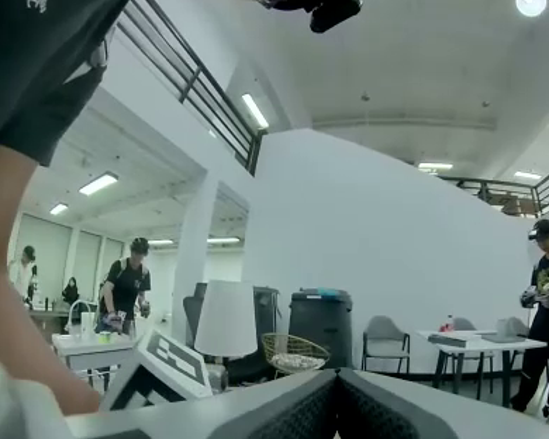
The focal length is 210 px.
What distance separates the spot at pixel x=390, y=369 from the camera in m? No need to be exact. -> 1.8
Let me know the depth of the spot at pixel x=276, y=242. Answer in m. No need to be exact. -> 2.9
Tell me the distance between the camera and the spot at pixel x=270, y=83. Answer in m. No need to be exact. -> 4.1
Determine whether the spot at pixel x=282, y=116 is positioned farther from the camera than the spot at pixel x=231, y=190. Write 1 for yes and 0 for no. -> 1
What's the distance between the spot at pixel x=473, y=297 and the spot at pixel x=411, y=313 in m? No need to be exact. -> 0.8
